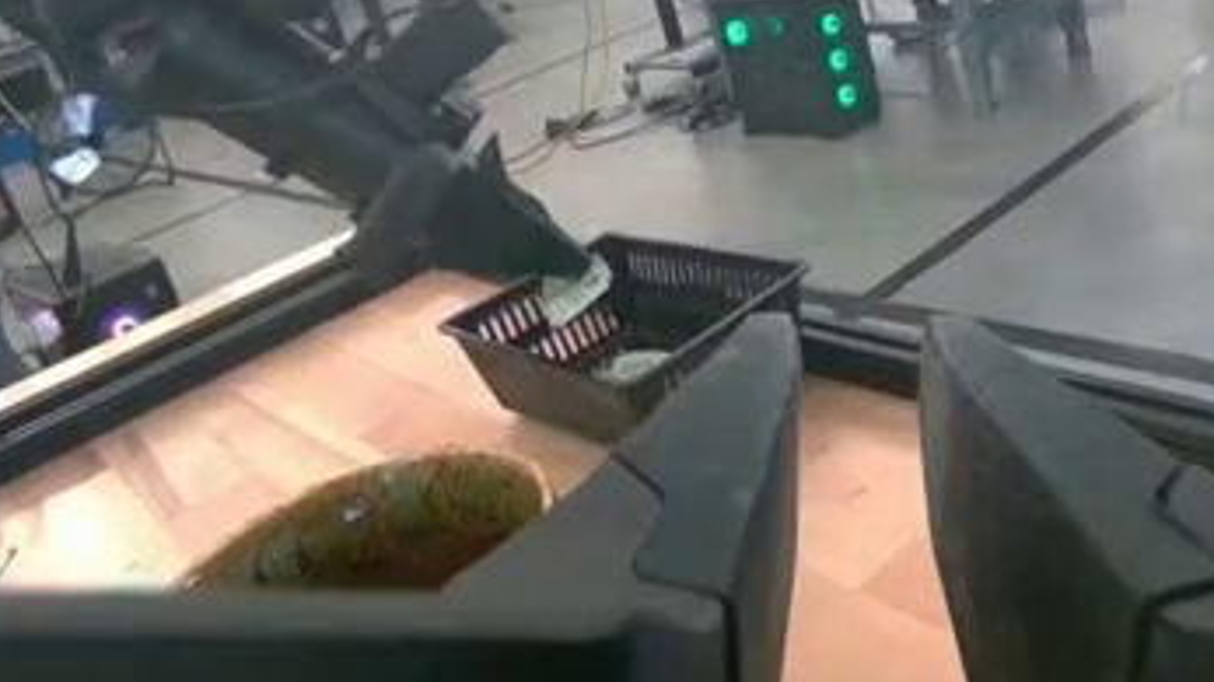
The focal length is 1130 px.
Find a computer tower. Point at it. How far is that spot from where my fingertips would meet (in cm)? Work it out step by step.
Where the fingertips would meet: pixel (850, 380), depth ≈ 10.9 cm
Computer tower: pixel (792, 26), depth ≈ 382.8 cm
Ahead = object depth - fingertip depth = 382.8 - 10.9 = 371.9 cm
Right of the fingertips ≈ 16.2 cm
Down from the fingertips ≈ -56.8 cm
Straight-line distance = sqrt(ahead^2 + right^2 + down^2) = sqrt(371.9^2 + 16.2^2 + (-56.8)^2) = 376.6 cm
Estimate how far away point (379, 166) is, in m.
0.48
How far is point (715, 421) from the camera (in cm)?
8.2
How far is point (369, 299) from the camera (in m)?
0.79
